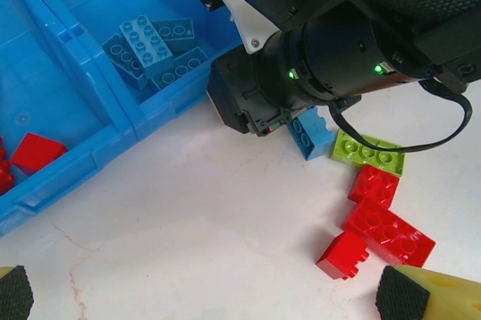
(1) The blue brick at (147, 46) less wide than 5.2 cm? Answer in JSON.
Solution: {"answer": true}
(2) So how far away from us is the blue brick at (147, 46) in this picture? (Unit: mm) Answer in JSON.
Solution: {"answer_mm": 350}
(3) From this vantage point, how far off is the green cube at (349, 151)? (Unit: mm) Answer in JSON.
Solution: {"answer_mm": 330}
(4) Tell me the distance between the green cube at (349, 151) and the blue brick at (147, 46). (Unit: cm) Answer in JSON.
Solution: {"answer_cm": 21.9}
